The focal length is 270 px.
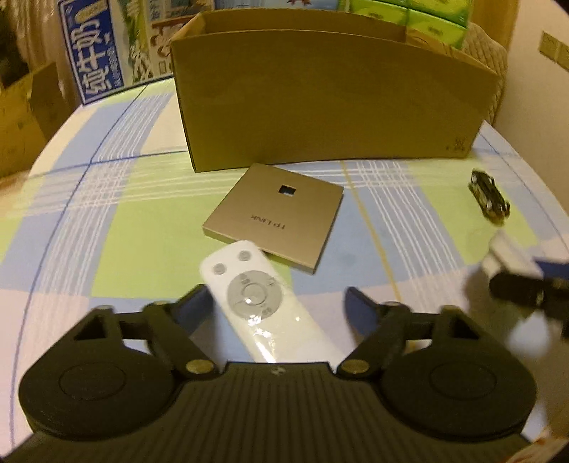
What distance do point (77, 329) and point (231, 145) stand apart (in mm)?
191

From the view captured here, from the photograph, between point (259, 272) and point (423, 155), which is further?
point (423, 155)

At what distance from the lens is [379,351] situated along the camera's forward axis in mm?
67

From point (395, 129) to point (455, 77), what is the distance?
8.9 cm

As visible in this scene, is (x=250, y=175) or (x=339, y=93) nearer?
(x=339, y=93)

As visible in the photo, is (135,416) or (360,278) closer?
(135,416)

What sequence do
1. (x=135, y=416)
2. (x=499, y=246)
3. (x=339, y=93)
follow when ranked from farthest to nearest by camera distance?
(x=339, y=93)
(x=499, y=246)
(x=135, y=416)

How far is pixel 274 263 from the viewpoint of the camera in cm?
18.0

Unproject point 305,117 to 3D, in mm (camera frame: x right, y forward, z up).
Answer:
(23, 211, 92)

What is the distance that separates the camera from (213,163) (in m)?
0.235

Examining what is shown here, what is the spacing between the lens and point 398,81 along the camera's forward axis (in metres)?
0.189

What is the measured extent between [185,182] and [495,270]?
0.831 feet

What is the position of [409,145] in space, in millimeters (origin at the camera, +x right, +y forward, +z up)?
(141, 252, 86)

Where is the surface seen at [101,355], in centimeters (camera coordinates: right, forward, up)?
(-4.9, 5.4, -3.6)

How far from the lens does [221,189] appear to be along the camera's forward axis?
226 mm

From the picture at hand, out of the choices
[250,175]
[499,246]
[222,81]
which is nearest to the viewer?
[499,246]

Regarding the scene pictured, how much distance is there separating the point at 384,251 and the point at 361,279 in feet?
0.106

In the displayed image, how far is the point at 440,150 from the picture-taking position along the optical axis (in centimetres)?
26.4

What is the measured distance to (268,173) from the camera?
0.229 m

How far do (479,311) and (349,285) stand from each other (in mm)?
111

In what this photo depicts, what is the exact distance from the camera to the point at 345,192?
22.9 cm

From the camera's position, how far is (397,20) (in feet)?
1.281

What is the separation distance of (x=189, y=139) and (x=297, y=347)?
0.182 m
